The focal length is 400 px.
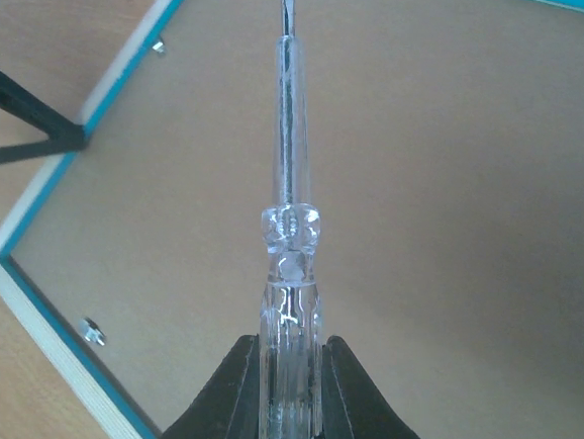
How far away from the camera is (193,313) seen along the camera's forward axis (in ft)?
0.764

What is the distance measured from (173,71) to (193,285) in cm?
16.0

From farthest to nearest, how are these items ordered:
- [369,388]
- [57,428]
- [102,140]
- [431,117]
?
[102,140], [57,428], [431,117], [369,388]

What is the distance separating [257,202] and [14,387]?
216mm

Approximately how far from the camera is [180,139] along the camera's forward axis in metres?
0.266

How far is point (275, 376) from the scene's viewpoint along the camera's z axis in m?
0.073

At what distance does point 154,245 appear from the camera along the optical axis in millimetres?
253

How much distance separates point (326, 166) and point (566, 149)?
0.389 ft

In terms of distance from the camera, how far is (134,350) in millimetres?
243

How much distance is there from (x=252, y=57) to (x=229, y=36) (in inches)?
1.18

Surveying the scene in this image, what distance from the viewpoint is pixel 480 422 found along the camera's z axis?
0.174 m

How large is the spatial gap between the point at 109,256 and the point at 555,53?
288mm

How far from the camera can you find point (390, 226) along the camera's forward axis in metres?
0.209

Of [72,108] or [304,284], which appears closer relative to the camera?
[304,284]

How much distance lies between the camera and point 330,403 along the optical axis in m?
0.062

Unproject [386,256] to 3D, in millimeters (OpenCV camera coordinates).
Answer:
(49, 19, 206)

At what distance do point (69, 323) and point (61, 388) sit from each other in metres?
0.042

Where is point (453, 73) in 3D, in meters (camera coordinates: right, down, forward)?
(0.089, -0.081, 0.218)

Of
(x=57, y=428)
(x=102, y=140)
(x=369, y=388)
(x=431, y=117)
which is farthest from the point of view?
(x=102, y=140)

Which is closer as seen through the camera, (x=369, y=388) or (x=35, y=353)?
(x=369, y=388)

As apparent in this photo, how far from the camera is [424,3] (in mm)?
236

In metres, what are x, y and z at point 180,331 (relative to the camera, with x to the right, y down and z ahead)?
(-0.066, 0.066, 0.234)

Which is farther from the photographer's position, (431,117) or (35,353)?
(35,353)
